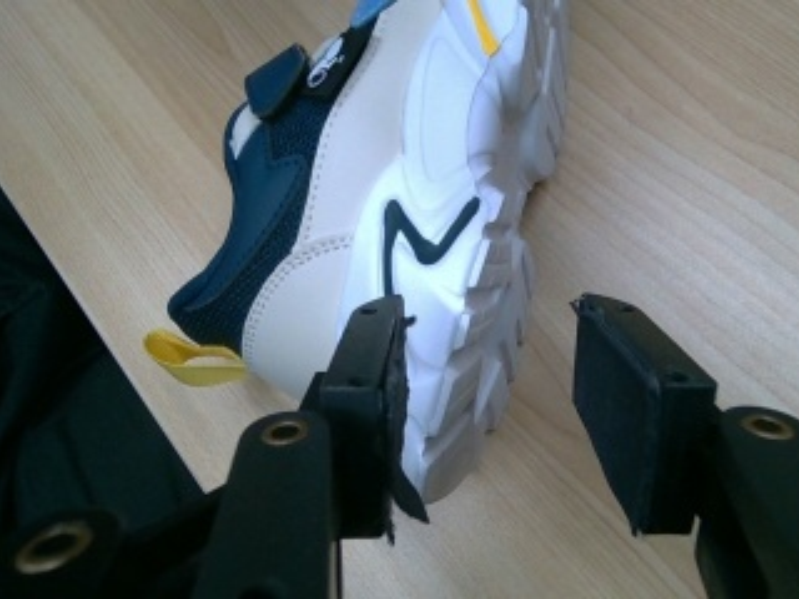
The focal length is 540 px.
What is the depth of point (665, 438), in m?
0.071
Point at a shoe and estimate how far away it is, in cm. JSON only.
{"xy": [393, 133], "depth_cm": 14.3}
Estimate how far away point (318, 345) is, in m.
0.141
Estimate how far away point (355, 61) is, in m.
0.146
